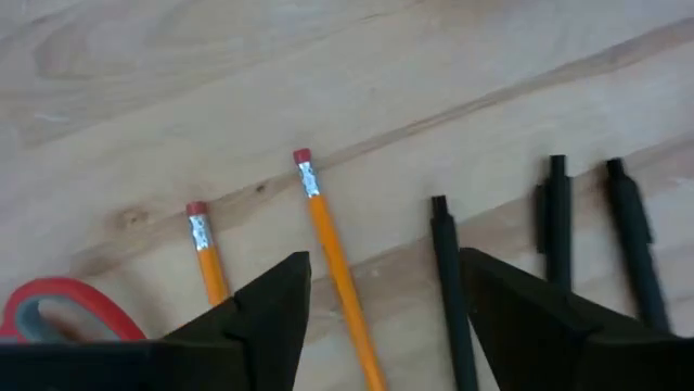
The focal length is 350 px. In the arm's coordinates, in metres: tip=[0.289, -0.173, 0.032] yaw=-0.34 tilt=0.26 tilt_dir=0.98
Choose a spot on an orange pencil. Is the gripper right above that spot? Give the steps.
Orange pencil: pixel (326, 231)
Going straight down, the gripper lands at: (365, 230)
Offset right in the picture: about -0.017 m
Offset up in the picture: about 0.000 m
Picture right, in the arm's axes = (cos(yaw), sin(yaw)) = (cos(-0.34), sin(-0.34)) = (0.943, -0.333)
Picture up, in the arm's axes = (-sin(yaw), cos(yaw)) = (0.333, 0.943)
Move = offset right * picture right + offset up * picture up = -0.017 * (0.943, -0.333) + 0.000 * (0.333, 0.943) = (-0.016, 0.006) m
New position = tip + move = (0.289, -0.173) + (-0.016, 0.006) = (0.273, -0.167) m
Distance to move = sqrt((-0.016)^2 + 0.006^2) = 0.017 m
Lined up (within 0.02 m)? 0.017 < 0.02, so yes
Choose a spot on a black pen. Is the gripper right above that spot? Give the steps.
Black pen: pixel (630, 217)
Going straight down, the gripper lands at: (365, 230)
Offset right in the picture: about 0.119 m
Offset up in the picture: about 0.005 m
Picture right, in the arm's axes = (cos(yaw), sin(yaw)) = (cos(-0.34), sin(-0.34)) = (0.943, -0.333)
Picture up, in the arm's axes = (-sin(yaw), cos(yaw)) = (0.333, 0.943)
Move = offset right * picture right + offset up * picture up = 0.119 * (0.943, -0.333) + 0.005 * (0.333, 0.943) = (0.114, -0.035) m
New position = tip + move = (0.289, -0.173) + (0.114, -0.035) = (0.403, -0.208) m
Distance to move = sqrt(0.114^2 + (-0.035)^2) = 0.119 m
Lined up (within 0.02 m)? 0.119 >= 0.02, so no
